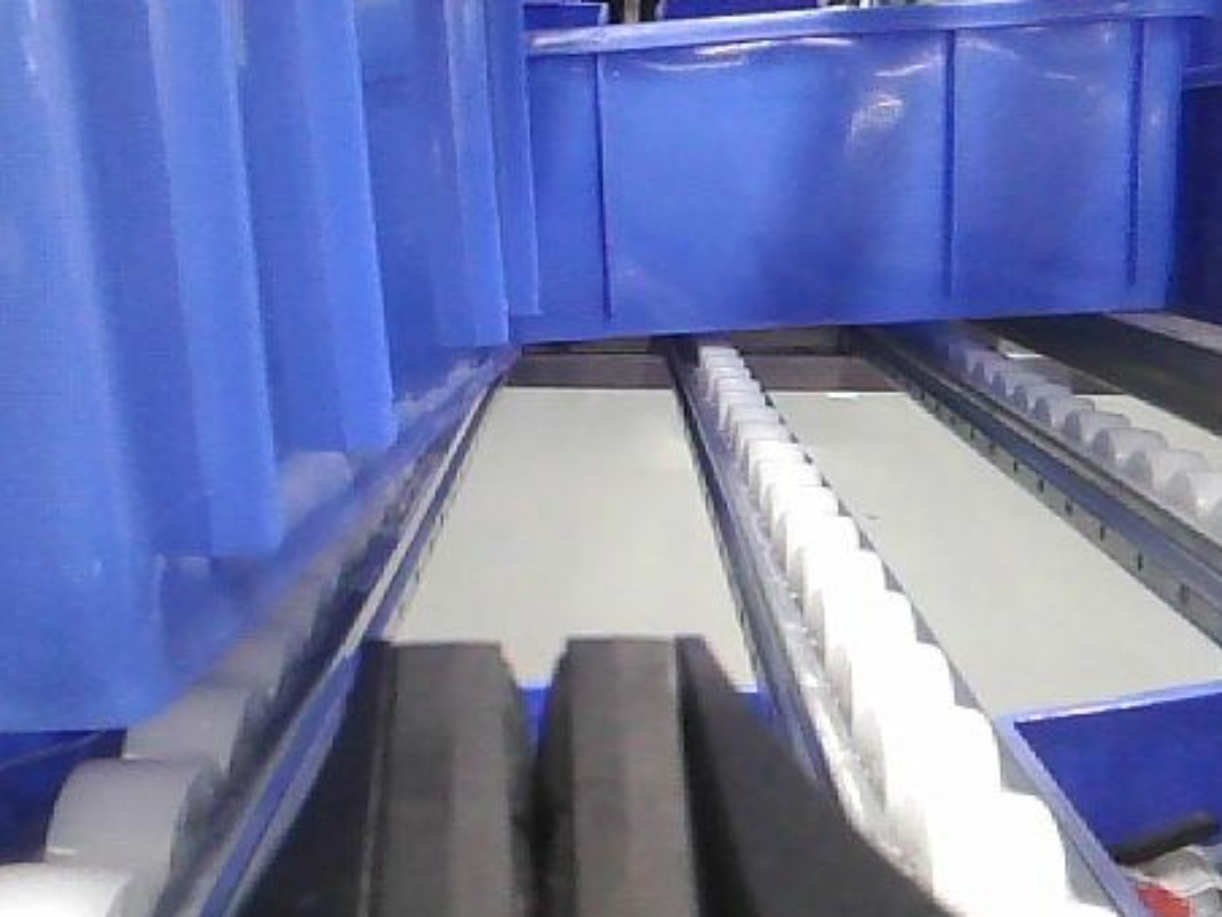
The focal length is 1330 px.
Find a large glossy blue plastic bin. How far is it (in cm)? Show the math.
Location: (923, 160)
Opposite edges: (854, 8), (870, 321)
Span in the image = √((870 - 854)² + (321 - 8)²) = 313 px
Real span ≈ 17.3 cm
Distance = focal length · real span / span in the image = 1330 · 17.3 / 313 = 73.5 cm
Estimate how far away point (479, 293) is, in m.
0.49
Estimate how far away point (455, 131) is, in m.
0.47
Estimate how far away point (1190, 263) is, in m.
0.79
